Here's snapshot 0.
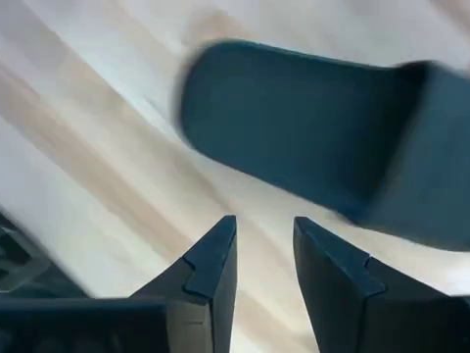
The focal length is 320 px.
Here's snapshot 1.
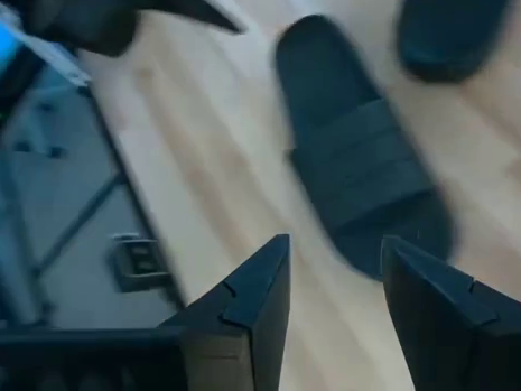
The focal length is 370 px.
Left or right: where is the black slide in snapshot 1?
right
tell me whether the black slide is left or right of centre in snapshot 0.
right
